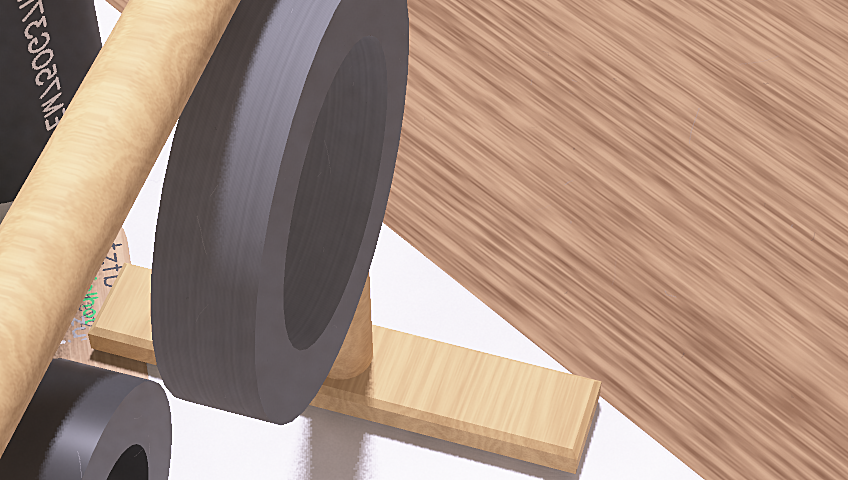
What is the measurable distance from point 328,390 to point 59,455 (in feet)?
0.85

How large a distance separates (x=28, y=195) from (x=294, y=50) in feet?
0.26

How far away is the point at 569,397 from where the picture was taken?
61.0cm

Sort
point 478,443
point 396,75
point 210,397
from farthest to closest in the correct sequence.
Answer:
1. point 478,443
2. point 396,75
3. point 210,397

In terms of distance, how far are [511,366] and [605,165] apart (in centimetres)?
96.4

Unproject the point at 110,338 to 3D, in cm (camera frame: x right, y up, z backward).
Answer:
(-9.9, -3.1, -62.8)

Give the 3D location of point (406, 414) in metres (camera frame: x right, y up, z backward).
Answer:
(-0.005, -0.054, -0.609)

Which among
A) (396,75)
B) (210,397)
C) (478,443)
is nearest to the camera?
(210,397)

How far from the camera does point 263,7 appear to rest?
42.8 centimetres

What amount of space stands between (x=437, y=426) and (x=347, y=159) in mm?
131

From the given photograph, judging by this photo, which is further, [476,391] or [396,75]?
[476,391]

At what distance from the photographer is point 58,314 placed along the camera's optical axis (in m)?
0.35

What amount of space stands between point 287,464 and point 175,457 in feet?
0.11

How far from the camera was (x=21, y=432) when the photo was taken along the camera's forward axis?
0.36 meters

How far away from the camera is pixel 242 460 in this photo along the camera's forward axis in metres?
0.61

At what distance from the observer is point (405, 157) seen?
5.172 feet

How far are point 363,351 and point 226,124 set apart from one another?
0.20m

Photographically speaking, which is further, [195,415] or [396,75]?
[195,415]

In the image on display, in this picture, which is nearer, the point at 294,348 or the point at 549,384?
the point at 294,348

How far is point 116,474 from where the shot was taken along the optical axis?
1.296ft

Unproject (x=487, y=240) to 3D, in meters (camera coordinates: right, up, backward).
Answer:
(0.049, 0.000, -1.523)

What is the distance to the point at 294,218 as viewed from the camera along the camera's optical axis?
50.8 cm

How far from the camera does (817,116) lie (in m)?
1.60
